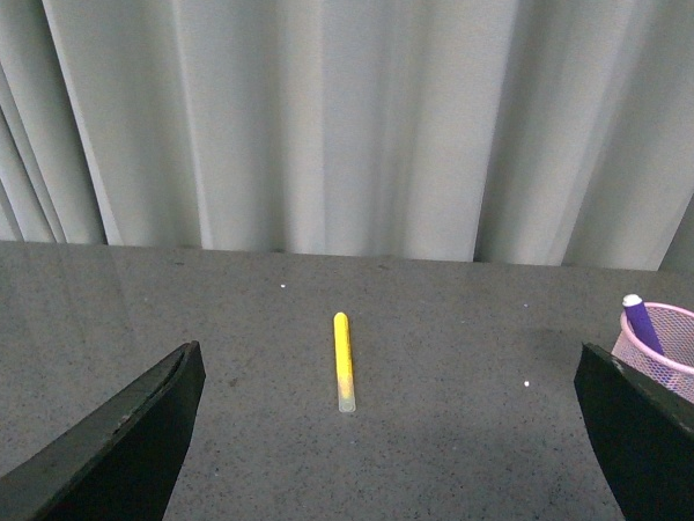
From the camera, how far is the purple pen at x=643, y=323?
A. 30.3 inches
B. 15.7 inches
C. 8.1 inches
B
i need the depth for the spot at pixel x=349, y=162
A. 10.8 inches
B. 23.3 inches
B
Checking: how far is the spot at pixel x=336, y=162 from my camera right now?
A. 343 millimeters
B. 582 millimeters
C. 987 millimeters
B
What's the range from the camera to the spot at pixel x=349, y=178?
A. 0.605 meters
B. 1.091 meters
A
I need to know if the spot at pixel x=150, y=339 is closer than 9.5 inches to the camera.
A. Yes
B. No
B
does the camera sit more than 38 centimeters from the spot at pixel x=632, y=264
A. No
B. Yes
B
